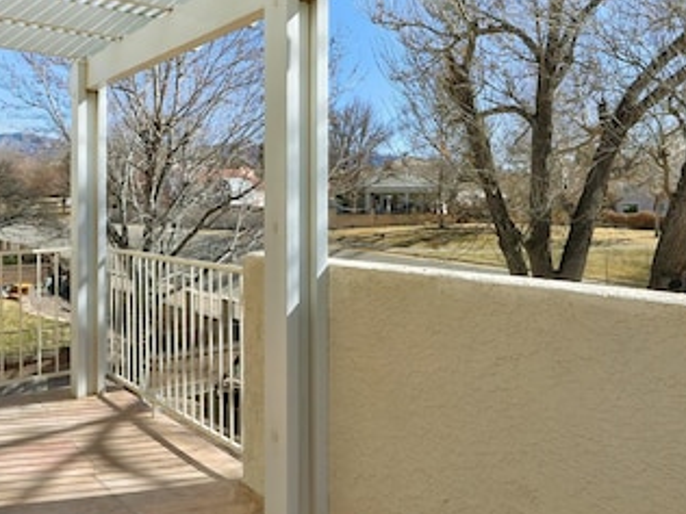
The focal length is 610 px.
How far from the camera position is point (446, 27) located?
7773mm

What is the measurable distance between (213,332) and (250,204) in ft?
19.3

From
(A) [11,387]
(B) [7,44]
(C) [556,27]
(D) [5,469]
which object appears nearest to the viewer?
(D) [5,469]

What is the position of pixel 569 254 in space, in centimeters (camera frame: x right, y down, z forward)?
(303, -4, 785)

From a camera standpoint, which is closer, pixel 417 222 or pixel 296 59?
pixel 296 59

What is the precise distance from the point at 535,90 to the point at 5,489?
6.61 meters

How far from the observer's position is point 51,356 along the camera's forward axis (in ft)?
27.7

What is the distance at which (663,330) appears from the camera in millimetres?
1643

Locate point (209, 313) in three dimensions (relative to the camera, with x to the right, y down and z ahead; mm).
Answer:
(-869, 363, 4287)

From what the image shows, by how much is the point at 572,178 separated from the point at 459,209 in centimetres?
185

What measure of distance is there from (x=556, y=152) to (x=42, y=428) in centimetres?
584

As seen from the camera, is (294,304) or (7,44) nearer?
(294,304)

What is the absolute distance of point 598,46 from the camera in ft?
21.1

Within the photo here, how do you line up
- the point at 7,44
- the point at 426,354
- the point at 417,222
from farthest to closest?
the point at 417,222 → the point at 7,44 → the point at 426,354

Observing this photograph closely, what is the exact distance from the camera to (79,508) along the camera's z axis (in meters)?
3.37

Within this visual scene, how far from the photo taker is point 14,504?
3437 mm

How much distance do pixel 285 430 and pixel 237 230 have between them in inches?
305

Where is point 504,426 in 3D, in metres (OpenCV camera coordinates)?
(0.56, 0.57, 2.10)

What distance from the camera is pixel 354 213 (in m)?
10.2

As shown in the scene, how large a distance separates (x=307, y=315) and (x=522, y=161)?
5674 mm

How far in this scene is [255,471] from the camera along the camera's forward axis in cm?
344

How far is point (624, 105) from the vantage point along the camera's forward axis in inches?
256

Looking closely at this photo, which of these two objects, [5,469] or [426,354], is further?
[5,469]
